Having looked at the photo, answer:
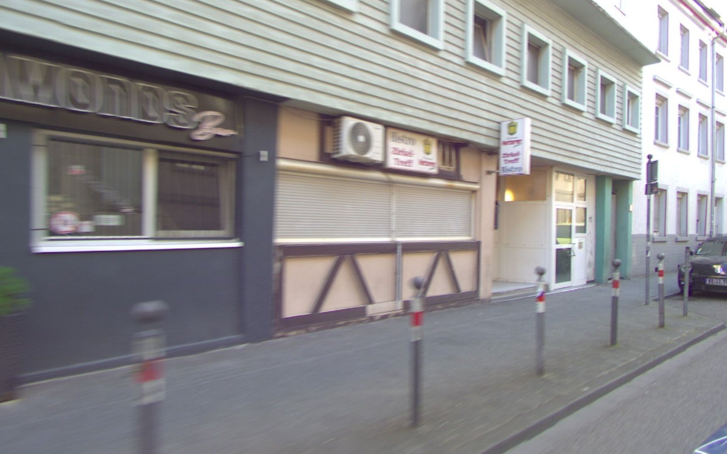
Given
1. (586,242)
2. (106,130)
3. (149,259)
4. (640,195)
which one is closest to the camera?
(106,130)

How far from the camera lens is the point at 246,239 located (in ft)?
17.5

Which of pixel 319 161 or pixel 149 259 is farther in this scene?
pixel 319 161

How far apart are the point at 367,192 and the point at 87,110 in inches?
153

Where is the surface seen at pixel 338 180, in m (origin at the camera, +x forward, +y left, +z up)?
(6.50, 0.37, 0.65)

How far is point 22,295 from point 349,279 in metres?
3.93

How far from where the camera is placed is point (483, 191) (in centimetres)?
882

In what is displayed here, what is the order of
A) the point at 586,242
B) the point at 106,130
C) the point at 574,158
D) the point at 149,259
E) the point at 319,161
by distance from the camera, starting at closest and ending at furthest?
the point at 106,130 → the point at 149,259 → the point at 319,161 → the point at 574,158 → the point at 586,242

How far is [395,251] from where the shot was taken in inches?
281

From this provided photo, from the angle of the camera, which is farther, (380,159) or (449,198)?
(449,198)

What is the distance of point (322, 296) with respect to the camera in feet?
20.2

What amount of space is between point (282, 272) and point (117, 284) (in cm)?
194

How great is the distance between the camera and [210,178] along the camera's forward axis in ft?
17.2

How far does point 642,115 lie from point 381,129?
36.0ft

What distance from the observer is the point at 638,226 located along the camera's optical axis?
47.7 feet

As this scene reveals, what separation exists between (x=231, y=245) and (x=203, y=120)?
1.42 meters

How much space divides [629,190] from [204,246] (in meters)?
13.4

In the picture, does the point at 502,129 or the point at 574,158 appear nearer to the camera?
the point at 502,129

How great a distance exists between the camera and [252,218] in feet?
17.6

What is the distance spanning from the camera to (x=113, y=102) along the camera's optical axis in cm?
434

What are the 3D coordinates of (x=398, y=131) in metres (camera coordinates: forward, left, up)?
(7.02, -0.54, 1.42)

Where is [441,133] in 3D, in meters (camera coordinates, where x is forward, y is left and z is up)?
(7.46, -1.28, 1.48)

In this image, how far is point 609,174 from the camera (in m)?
12.9
